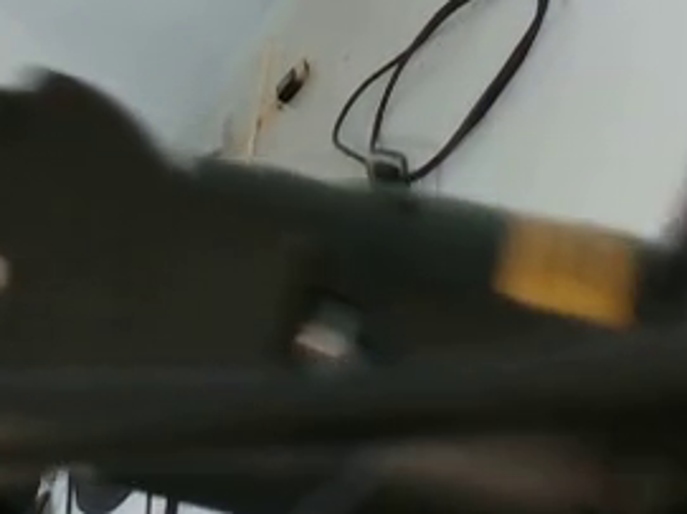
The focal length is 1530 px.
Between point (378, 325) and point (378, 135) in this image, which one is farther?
point (378, 135)

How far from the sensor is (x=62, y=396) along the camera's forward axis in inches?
8.49

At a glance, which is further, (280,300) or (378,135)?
(378,135)

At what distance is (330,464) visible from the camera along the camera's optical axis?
218 mm

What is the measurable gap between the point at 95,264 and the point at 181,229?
0.55 inches

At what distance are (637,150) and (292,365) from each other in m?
0.413

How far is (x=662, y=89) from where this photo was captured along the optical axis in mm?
621

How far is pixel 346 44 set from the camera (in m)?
0.942

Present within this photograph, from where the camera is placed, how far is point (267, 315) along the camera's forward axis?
224mm

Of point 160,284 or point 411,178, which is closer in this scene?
point 160,284

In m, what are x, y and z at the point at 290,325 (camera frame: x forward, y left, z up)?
(0.224, 0.008, -0.010)

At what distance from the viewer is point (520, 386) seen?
21.6 centimetres

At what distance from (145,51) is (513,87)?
72.9cm

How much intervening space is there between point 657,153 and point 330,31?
1.335ft

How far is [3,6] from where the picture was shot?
4.495 feet

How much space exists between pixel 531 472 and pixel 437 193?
52.1cm

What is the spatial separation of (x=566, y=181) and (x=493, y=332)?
425 mm

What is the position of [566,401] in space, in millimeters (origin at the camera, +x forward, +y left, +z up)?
(216, -30, -20)

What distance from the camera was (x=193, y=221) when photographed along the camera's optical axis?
230mm

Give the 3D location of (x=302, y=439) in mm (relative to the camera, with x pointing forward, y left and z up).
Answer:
(215, 6, -25)

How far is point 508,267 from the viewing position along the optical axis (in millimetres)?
232
